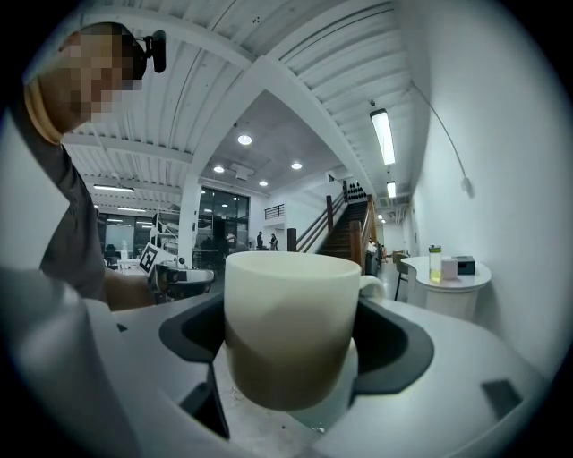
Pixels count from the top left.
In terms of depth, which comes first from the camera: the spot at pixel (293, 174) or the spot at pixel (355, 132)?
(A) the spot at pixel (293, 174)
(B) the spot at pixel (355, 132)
(B)
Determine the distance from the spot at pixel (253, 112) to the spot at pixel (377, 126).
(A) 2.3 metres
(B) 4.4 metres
(B)
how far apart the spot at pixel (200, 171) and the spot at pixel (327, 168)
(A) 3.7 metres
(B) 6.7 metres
(B)
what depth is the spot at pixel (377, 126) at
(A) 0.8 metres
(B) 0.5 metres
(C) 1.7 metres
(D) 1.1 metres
(D)
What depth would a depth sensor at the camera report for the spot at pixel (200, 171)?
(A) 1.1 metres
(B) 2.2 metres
(B)
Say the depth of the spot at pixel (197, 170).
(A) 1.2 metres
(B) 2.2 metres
(B)
